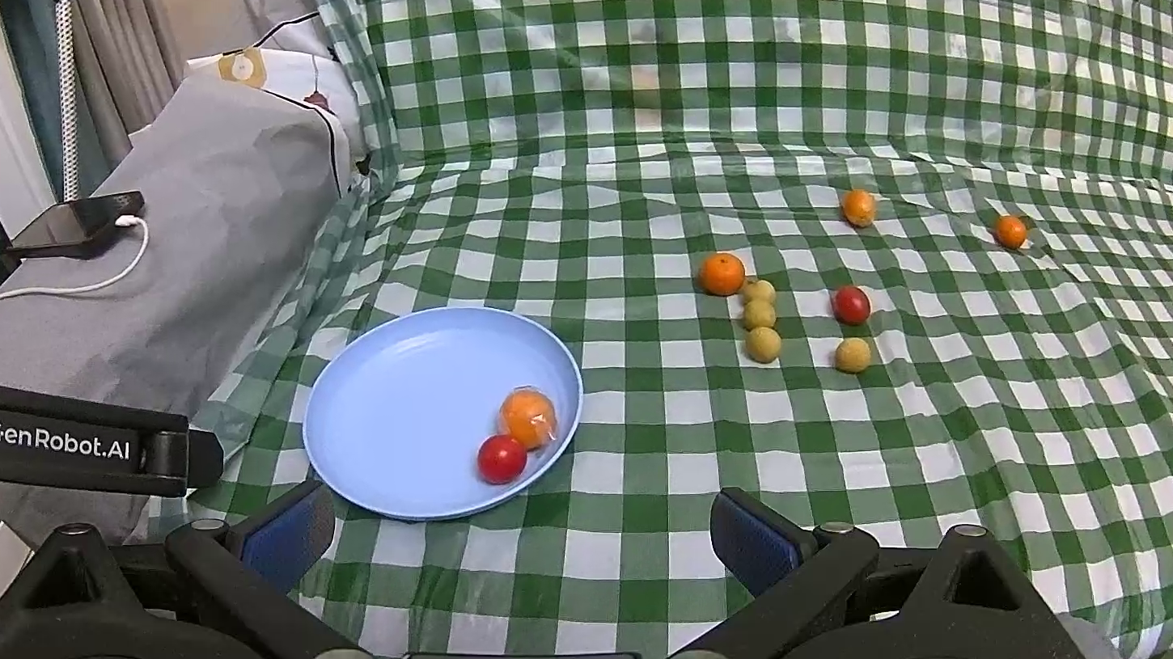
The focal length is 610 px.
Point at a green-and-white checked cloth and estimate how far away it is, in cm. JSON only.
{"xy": [691, 49], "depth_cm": 65.4}
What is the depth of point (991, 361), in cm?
39.5
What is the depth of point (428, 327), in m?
0.491
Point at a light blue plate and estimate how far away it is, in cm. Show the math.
Location: (400, 405)
Opposite edges: (305, 450), (581, 377)
Apparent span = sqrt((581 - 305)^2 + (450 - 377)^2) = 285 px
True span: about 19.9 cm
Distance = focal length * true span / apparent span = 610 * 19.9 / 285 = 42.6 cm
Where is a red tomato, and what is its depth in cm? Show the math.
Location: (502, 458)
Opposite edges: (486, 482), (514, 440)
Apparent span = sqrt((514 - 486)^2 + (482 - 440)^2) = 50 px
True span: about 3.2 cm
Distance = focal length * true span / apparent span = 610 * 3.2 / 50 = 39.0 cm
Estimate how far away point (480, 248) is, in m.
0.582
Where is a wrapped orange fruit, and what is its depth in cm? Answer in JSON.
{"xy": [527, 417], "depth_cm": 38.8}
